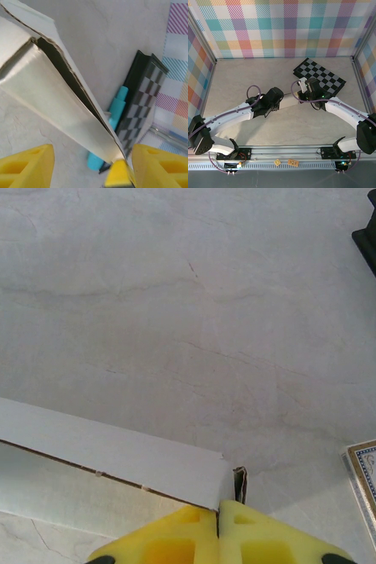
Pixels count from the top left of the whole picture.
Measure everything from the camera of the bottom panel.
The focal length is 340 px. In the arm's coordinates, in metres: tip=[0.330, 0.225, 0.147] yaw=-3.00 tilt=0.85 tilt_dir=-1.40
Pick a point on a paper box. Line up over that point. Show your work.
Paper box: pixel (72, 435)
Going straight down, the gripper lands at: (225, 526)
Gap right in the image ≈ -0.043 m
Gap up in the image ≈ 0.024 m
Image right, in the arm's axes = (cos(yaw), sin(yaw)) = (cos(-3.00), sin(-3.00)) = (-0.990, -0.141)
Image up, in the arm's axes = (-sin(yaw), cos(yaw)) = (0.141, -0.990)
Move = gap right × image right + gap up × image up = -0.043 × (-0.990, -0.141) + 0.024 × (0.141, -0.990) = (0.046, -0.018) m
Target = tip + move = (0.330, 0.225) + (0.046, -0.018) = (0.376, 0.207) m
Length of the move = √(0.046² + (-0.018)²) = 0.049 m
Lined up already (within 0.02 m)? 0.049 ≥ 0.02, so no
